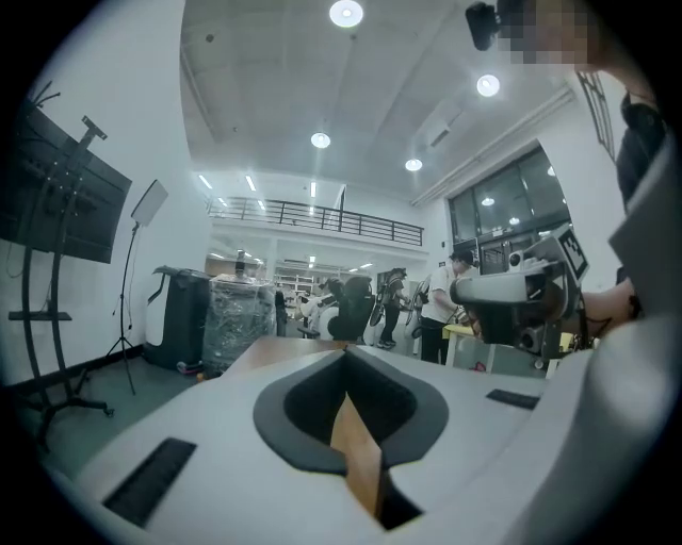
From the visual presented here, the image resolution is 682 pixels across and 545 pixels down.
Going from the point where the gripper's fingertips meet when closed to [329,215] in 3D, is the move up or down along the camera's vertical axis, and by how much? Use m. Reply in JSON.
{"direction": "up", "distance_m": 1.924}

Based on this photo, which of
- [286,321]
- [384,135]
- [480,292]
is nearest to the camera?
[480,292]

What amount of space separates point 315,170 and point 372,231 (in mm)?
3020

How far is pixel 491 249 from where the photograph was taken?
11.503 feet

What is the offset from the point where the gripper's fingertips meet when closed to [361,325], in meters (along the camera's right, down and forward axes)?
(0.152, 0.413, 1.212)

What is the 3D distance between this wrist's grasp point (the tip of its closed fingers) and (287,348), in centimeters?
71.1

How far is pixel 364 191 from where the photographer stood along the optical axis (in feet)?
19.117

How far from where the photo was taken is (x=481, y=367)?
110.7 cm

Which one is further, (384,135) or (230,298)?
(384,135)

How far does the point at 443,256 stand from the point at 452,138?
11.921 ft

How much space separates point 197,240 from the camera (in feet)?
7.041

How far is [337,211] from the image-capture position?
533.4 cm

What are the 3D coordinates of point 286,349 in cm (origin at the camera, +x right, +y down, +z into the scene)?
(-26.0, 36.5, 67.4)

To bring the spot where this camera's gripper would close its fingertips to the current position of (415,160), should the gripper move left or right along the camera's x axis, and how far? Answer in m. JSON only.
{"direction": "right", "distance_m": 2.123}

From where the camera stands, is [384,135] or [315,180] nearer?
[384,135]

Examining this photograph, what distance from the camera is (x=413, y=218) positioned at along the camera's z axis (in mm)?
6046

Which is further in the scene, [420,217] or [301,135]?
[420,217]

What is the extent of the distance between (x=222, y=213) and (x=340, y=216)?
4017mm

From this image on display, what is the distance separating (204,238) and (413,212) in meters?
6.833

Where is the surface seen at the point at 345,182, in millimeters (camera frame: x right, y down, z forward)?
(109, -3362, 5705)

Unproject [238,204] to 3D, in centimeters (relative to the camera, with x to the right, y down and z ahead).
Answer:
(-347.4, -218.1, 459.2)

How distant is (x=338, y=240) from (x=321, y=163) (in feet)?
9.456

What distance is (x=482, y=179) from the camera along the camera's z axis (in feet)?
11.532

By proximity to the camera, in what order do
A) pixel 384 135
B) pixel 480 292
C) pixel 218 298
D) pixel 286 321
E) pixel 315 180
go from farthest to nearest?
pixel 315 180 > pixel 384 135 > pixel 286 321 > pixel 218 298 > pixel 480 292

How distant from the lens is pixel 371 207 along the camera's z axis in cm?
575.7

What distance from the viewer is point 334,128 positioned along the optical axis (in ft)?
12.845

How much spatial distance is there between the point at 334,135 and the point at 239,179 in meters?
4.536
